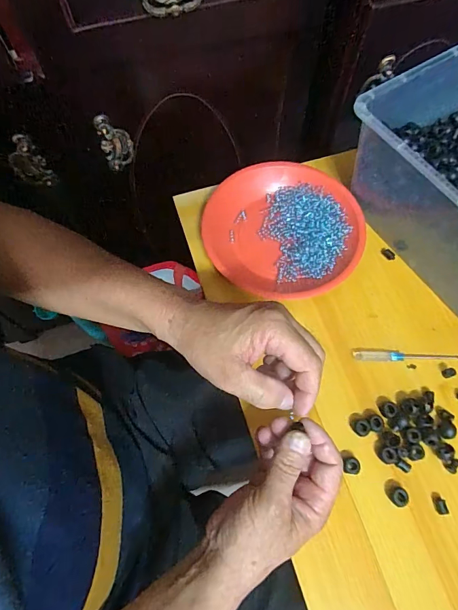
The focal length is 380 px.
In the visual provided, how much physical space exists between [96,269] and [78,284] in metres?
0.02

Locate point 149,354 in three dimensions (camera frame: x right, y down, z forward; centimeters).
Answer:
(-9.5, 5.9, 45.3)

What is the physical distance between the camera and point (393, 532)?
0.37 metres

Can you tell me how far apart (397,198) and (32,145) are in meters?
0.46

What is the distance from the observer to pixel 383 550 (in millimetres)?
366

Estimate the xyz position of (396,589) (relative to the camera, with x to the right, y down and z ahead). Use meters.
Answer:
(0.155, 0.264, 0.354)

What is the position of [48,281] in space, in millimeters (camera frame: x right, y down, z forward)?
(-162, -21, 343)

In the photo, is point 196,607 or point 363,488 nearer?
point 196,607

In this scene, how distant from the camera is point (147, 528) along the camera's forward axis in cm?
41.2

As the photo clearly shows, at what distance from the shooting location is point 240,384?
28.9cm

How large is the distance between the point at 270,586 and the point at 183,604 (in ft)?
0.67

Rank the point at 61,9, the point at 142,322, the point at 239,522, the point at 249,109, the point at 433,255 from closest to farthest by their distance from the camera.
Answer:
the point at 239,522
the point at 142,322
the point at 61,9
the point at 433,255
the point at 249,109

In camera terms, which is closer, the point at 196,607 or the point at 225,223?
the point at 196,607

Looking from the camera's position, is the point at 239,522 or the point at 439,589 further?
the point at 439,589

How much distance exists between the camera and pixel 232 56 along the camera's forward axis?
0.45 m

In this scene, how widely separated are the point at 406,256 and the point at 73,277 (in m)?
0.40

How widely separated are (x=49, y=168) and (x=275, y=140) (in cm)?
33.2

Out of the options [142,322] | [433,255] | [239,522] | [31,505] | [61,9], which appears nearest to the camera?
[31,505]

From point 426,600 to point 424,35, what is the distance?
24.38 inches

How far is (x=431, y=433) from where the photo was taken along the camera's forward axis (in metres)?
0.39

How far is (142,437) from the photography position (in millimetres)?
451

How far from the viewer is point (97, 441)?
0.36 metres

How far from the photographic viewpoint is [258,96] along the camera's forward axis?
1.700ft
